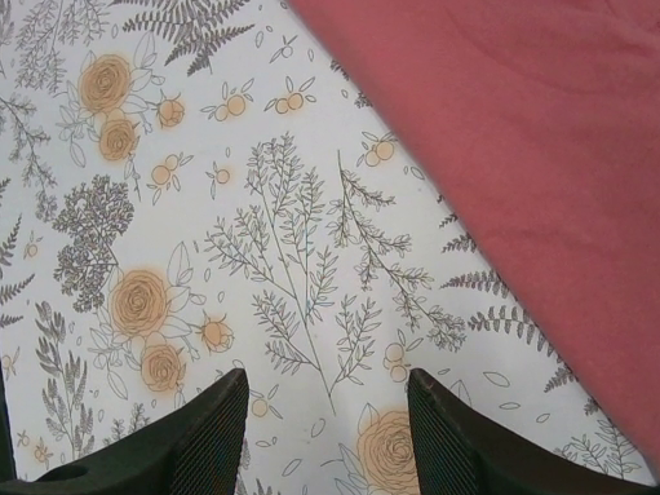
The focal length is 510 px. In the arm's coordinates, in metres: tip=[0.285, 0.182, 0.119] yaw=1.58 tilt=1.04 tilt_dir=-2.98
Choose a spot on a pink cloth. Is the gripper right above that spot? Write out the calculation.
Pink cloth: pixel (576, 126)
Spot straight below the gripper: (386, 385)
Gap right in the image ~ 0.093 m
Gap up in the image ~ 0.118 m
Image right, in the arm's axes = (cos(yaw), sin(yaw)) = (cos(1.58), sin(1.58)) = (-0.009, 1.000)
Image up, in the arm's axes = (-sin(yaw), cos(yaw)) = (-1.000, -0.009)
Move = gap right * image right + gap up * image up = 0.093 * (-0.009, 1.000) + 0.118 * (-1.000, -0.009) = (-0.119, 0.092) m
New position = tip + move = (0.285, 0.182) + (-0.119, 0.092) = (0.166, 0.274) m
Length of the move = sqrt((-0.119)**2 + 0.092**2) = 0.150 m
Lined up (within 0.02 m)? 0.150 >= 0.02, so no
